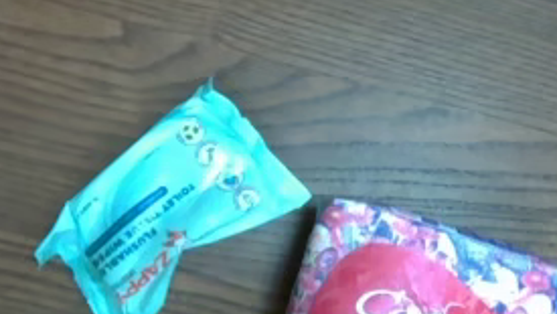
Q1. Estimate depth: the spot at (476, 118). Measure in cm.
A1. Looking through the camera, the spot at (476, 118) is about 37.5 cm away.

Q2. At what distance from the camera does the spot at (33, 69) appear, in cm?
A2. The distance from the camera to the spot at (33, 69) is 36.4 cm.

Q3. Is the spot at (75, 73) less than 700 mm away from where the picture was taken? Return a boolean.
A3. True

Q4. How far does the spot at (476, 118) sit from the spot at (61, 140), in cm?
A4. Taking depth into account, the spot at (61, 140) and the spot at (476, 118) are 22.9 cm apart.

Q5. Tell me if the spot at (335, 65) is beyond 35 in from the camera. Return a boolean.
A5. False

